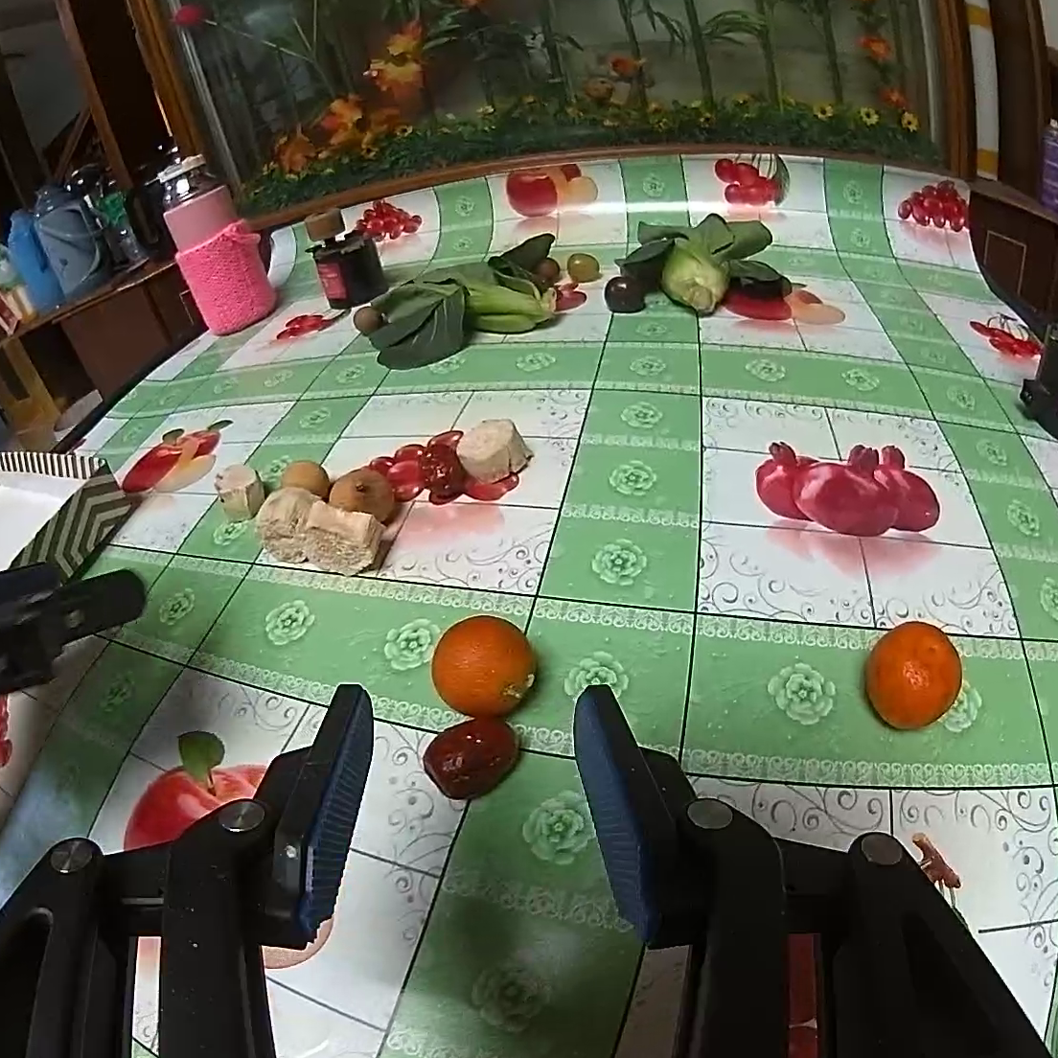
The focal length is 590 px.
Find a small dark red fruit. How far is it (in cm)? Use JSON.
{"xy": [471, 756], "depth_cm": 16.1}
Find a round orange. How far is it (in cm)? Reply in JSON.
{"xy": [485, 665], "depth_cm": 17.0}
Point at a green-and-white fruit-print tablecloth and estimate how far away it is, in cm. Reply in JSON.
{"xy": [651, 468], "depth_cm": 25.2}
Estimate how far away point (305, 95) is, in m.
1.06
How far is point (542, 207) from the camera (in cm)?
50.8
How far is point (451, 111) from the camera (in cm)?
106.4
